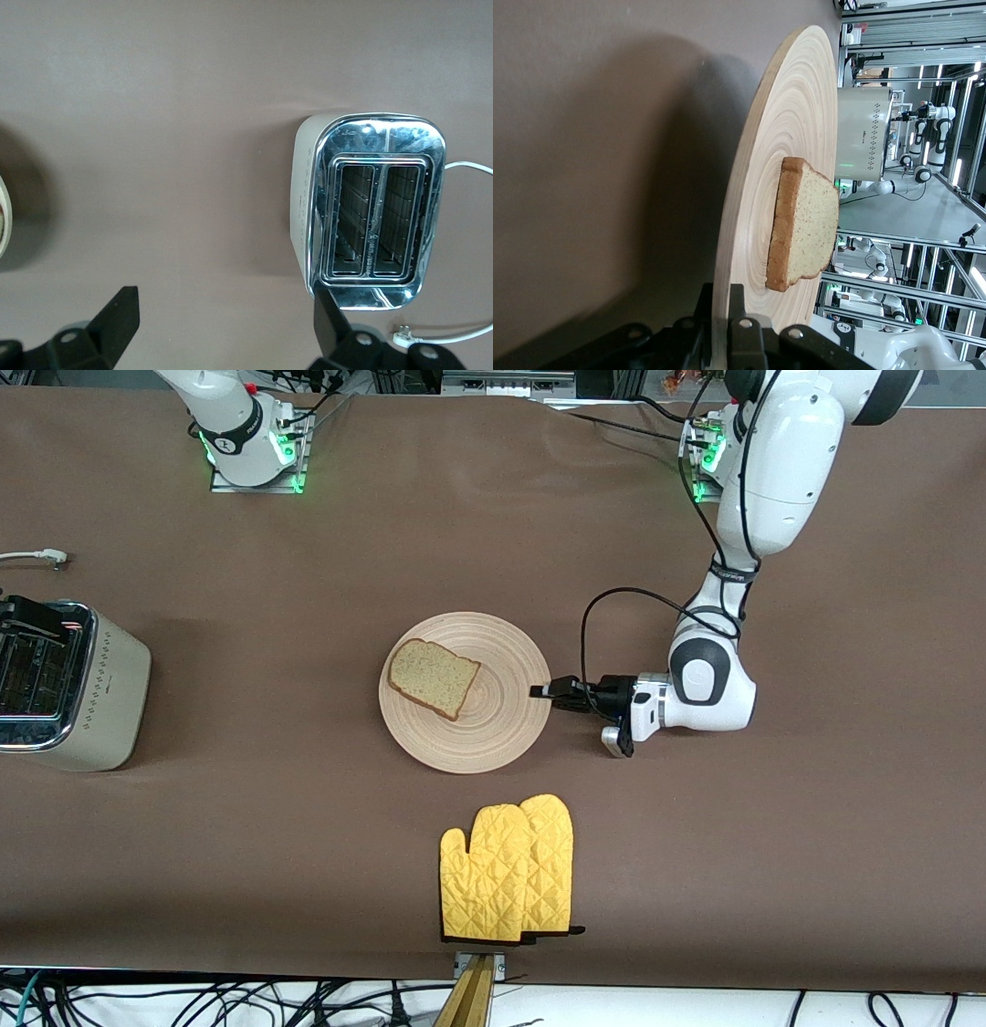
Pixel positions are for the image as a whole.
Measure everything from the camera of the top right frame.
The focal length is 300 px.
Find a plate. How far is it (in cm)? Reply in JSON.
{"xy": [758, 193], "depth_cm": 18.9}
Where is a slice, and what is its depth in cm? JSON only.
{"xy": [806, 224], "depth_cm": 23.6}
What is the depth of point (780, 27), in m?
0.383
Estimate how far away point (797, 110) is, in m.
0.242
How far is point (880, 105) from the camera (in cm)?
71.5
